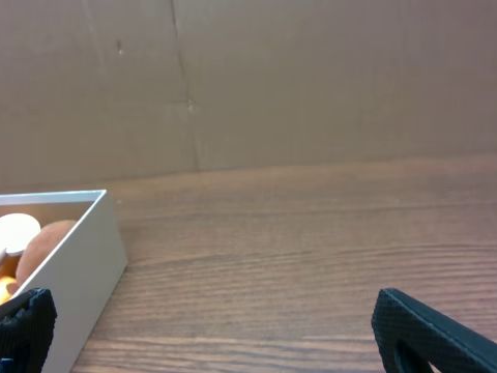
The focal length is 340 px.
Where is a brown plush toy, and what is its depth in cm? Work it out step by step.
Position in the image: (45, 241)
Endpoints: (15, 275), (63, 220)
Size in pixels = sqrt((63 - 15)^2 + (275 - 220)^2) = 73 px
True size ≈ 6.7 cm
Distance = focal length * true size / size in pixels = 340 * 6.7 / 73 = 31.2 cm
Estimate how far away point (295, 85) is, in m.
0.552
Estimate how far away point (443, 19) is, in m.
0.488
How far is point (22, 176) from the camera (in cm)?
68.7
